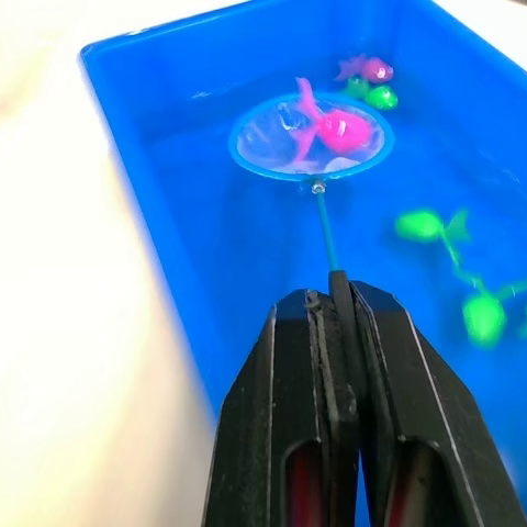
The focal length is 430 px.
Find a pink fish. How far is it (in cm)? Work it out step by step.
Position in the image: (373, 70)
Endpoints: (339, 66), (392, 69)
Apparent size = sqrt((392 - 339)**2 + (69 - 66)**2) = 53 px
Real size ~ 3.4 cm
Depth = focal length * real size / apparent size = 430 * 3.4 / 53 = 27.6 cm
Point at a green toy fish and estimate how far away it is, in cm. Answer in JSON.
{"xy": [381, 98], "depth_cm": 26.4}
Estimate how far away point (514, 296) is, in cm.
18.4
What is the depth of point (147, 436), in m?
0.18
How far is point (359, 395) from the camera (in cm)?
6.5
